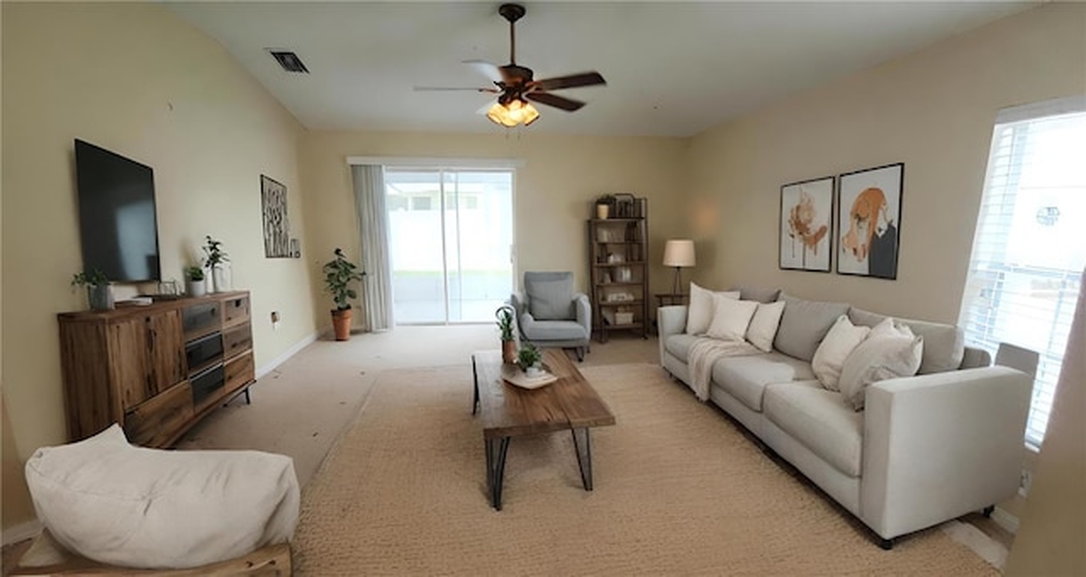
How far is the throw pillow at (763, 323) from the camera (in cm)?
332.6
